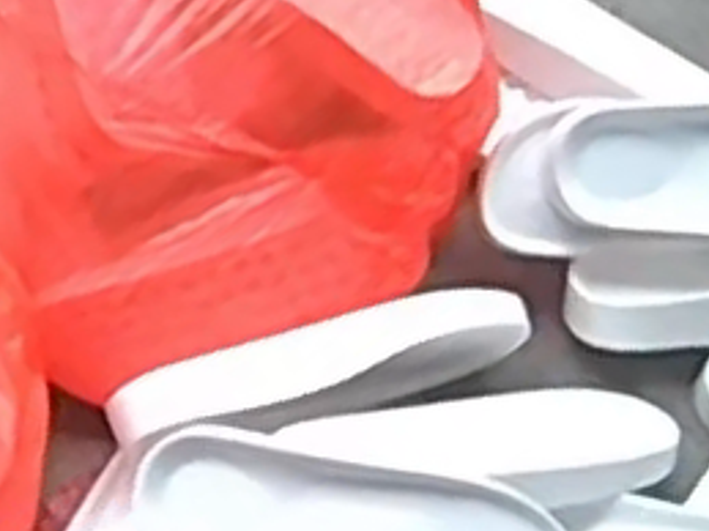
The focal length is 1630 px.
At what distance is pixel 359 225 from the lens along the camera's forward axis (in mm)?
931

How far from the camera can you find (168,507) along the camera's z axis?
0.84m

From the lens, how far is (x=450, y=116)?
0.94 metres

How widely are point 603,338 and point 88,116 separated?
0.34 meters

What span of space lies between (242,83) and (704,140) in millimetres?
275

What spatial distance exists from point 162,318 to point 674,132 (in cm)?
32.0

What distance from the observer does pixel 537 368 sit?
1.02 metres

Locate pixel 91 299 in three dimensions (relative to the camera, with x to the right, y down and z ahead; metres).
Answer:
(-0.148, 0.020, 0.925)

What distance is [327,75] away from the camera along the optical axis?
94.0cm

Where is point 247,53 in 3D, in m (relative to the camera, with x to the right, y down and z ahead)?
(-0.062, -0.123, 0.954)

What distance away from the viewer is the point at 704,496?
944 mm

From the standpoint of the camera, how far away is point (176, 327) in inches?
37.01

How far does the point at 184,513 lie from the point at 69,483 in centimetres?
16.9

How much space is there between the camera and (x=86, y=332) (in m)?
0.93

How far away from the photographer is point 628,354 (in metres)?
1.00

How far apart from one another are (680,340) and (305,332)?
0.23 metres

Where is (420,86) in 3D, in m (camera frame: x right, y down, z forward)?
(0.037, -0.101, 0.927)
